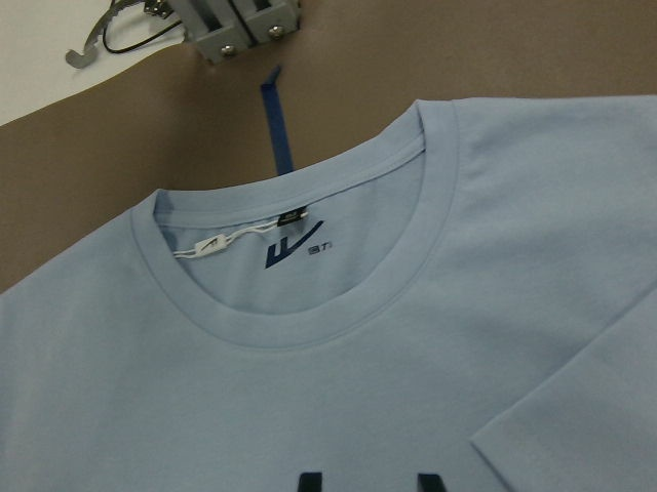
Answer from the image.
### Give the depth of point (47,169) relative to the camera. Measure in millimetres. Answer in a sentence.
Relative to the camera, point (47,169) sits at a depth of 327 millimetres.

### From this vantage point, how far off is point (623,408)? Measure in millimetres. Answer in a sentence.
Along the camera's viewing axis, point (623,408) is 188 millimetres out.

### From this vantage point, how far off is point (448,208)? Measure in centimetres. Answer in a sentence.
In camera coordinates, point (448,208) has a depth of 23.7 centimetres.

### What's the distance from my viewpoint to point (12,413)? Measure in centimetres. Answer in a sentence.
Point (12,413) lies at roughly 26.8 centimetres from the camera.

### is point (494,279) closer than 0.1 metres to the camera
nope

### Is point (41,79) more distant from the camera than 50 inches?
nope

